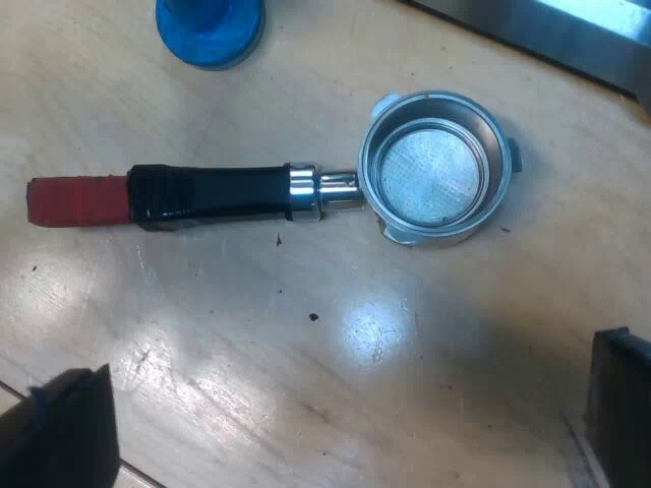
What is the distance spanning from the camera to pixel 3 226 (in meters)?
0.306

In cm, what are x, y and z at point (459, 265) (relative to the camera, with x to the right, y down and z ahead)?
(5.5, 0.5, 27.6)

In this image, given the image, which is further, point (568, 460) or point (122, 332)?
point (122, 332)

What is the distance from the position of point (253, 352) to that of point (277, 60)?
138mm

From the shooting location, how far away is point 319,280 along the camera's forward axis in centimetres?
28.3

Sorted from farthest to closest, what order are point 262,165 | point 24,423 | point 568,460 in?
point 262,165
point 568,460
point 24,423

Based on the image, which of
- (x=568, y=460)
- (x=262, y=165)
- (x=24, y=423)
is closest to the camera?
(x=24, y=423)

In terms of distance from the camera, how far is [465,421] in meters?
0.269

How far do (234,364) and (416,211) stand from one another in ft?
0.355

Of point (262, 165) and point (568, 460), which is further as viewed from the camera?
point (262, 165)

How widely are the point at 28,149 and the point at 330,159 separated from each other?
0.491 feet

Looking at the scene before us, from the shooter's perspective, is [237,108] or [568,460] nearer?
[568,460]

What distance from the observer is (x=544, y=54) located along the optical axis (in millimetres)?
253

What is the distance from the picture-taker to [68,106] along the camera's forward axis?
1.009 feet

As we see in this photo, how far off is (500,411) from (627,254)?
86 millimetres

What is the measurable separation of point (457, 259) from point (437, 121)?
61mm

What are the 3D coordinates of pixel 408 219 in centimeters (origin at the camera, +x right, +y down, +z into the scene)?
(3.0, -1.5, 25.2)

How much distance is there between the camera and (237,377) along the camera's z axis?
0.284 m

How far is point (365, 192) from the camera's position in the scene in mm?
240

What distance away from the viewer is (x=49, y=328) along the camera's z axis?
0.976ft

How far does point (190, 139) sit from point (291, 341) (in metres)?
0.108

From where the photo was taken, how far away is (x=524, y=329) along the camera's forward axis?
269 millimetres

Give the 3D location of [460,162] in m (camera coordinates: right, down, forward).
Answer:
(0.052, -0.039, 0.260)
